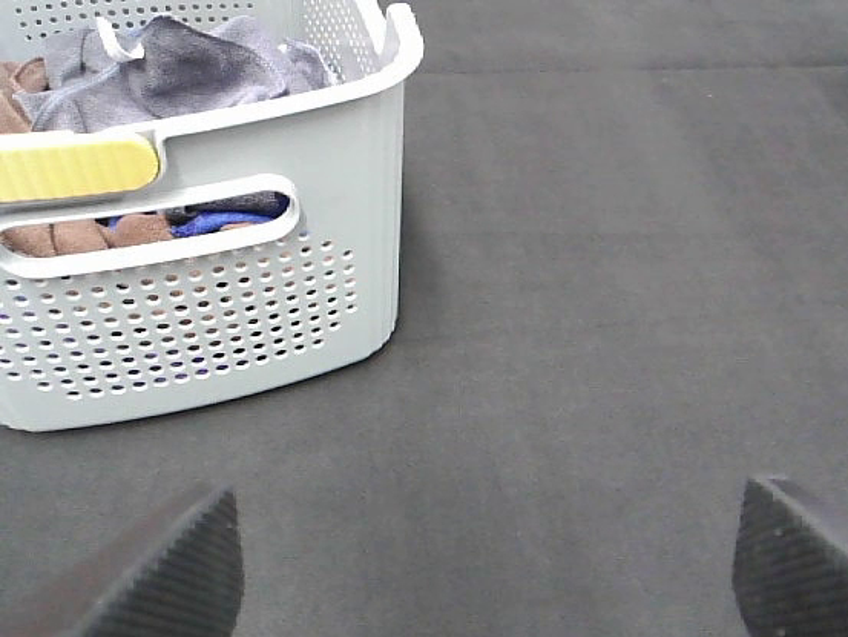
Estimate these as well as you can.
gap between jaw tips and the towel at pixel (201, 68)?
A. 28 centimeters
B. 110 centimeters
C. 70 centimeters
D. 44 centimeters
D
